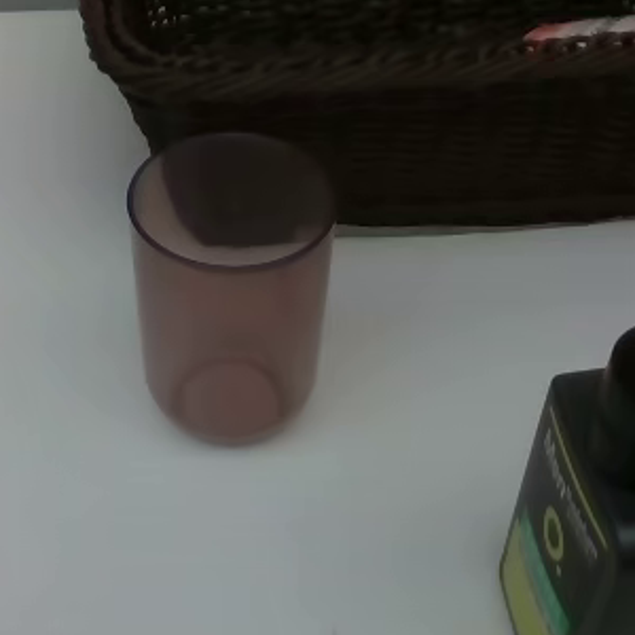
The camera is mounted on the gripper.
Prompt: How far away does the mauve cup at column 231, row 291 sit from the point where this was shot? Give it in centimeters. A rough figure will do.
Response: about 40 centimeters

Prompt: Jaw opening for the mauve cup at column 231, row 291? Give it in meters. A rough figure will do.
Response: about 0.06 meters

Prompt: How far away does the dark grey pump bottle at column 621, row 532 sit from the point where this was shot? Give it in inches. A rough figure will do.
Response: about 13 inches

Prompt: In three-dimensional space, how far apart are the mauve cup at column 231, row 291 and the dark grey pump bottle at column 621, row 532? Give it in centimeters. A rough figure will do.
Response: about 14 centimeters

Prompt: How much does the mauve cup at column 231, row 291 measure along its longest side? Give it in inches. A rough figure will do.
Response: about 4 inches

